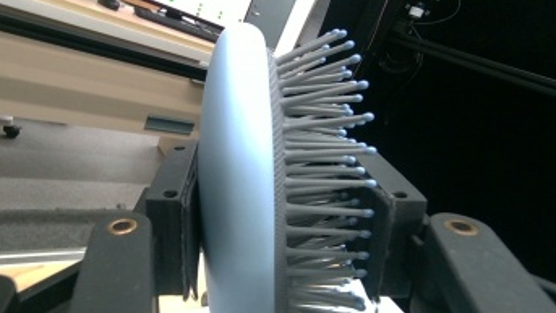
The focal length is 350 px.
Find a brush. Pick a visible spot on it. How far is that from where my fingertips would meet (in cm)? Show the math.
Where the fingertips would meet: pixel (262, 170), depth: about 11.4 cm
Brush: pixel (286, 216), depth: about 8.5 cm
Forward = object depth - fingertip depth = 8.5 - 11.4 = -2.9 cm
Right of the fingertips: about 0.3 cm
Down from the fingertips: about 0.9 cm
Straight-line distance = sqrt(forward^2 + right^2 + down^2) = sqrt((-2.9)^2 + 0.3^2 + 0.9^2) = 3.1 cm
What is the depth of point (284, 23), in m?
4.978
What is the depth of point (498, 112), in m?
1.036
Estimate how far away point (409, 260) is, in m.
0.077
